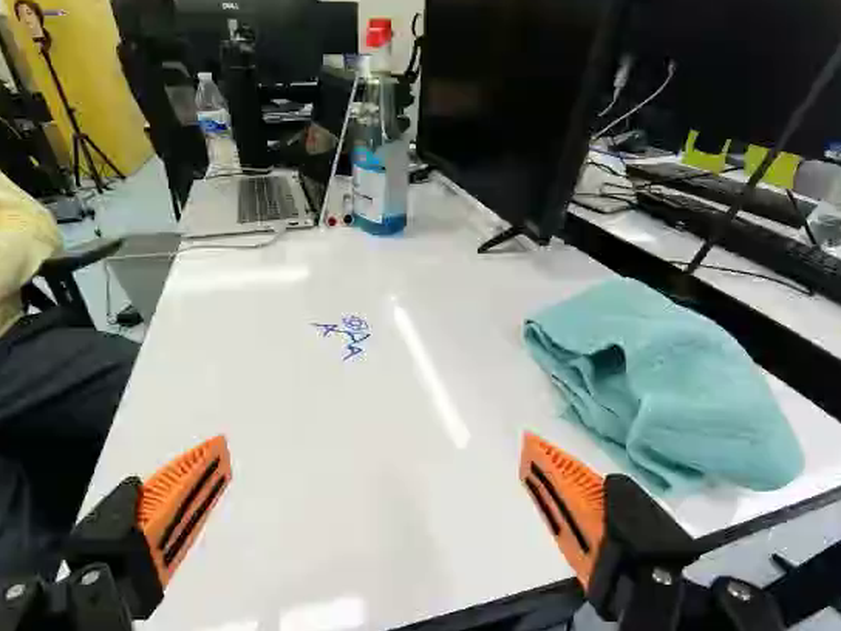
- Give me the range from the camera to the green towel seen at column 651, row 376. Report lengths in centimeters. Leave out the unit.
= 27.2
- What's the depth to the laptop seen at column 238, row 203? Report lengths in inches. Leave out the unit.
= 27.0
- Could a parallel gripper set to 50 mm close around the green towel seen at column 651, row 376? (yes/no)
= No.
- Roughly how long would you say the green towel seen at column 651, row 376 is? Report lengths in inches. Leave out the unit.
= 8.2
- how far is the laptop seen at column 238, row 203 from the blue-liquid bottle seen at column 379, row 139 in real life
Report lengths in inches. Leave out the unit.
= 11.8
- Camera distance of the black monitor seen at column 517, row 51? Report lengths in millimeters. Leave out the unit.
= 468
